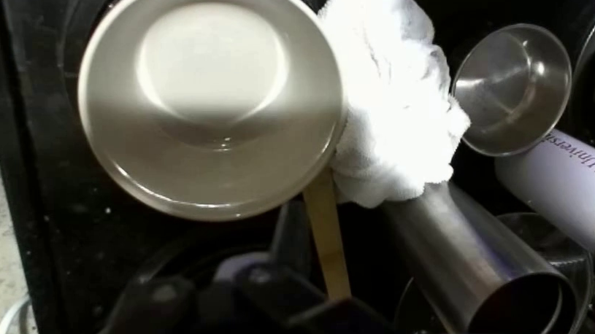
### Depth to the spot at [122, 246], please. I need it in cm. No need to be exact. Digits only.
45

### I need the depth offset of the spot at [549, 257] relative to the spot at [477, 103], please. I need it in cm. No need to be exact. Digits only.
10

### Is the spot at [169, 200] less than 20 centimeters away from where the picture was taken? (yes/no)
no

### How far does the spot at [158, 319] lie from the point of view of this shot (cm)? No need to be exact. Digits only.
10

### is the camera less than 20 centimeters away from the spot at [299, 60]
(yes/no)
no

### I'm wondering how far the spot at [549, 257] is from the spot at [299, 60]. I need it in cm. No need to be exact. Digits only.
37

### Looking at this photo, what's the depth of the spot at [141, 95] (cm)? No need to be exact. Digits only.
38

